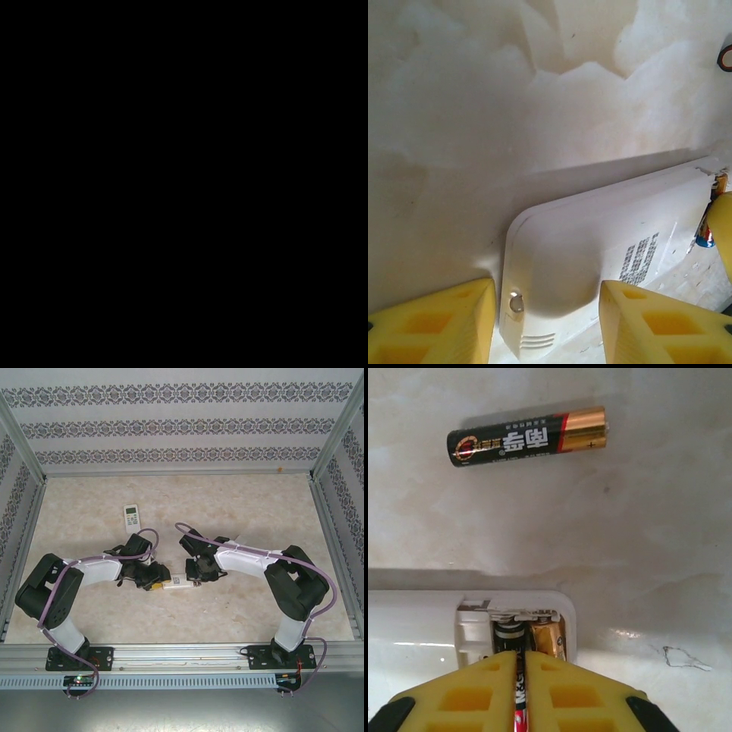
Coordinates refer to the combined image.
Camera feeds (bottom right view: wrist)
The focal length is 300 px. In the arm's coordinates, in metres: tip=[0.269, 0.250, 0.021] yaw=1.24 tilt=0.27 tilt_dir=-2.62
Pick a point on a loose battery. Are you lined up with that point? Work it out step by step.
Loose battery: at (528, 439)
Going straight down, the gripper lands at: (529, 642)
Gap right in the picture ≈ 0.001 m
Gap up in the picture ≈ 0.067 m
Picture right, in the arm's axes = (cos(yaw), sin(yaw)) = (cos(1.24), sin(1.24)) = (0.325, 0.946)
Picture up, in the arm's axes = (-sin(yaw), cos(yaw)) = (-0.946, 0.325)
Move = gap right * picture right + gap up * picture up = 0.001 * (0.325, 0.946) + 0.067 * (-0.946, 0.325) = (-0.063, 0.023) m
Goal = tip + move = (0.269, 0.250) + (-0.063, 0.023) = (0.206, 0.273) m
Length of the move = sqrt((-0.063)^2 + 0.023^2) = 0.067 m
Lined up (within 0.02 m)? 0.067 >= 0.02, so no
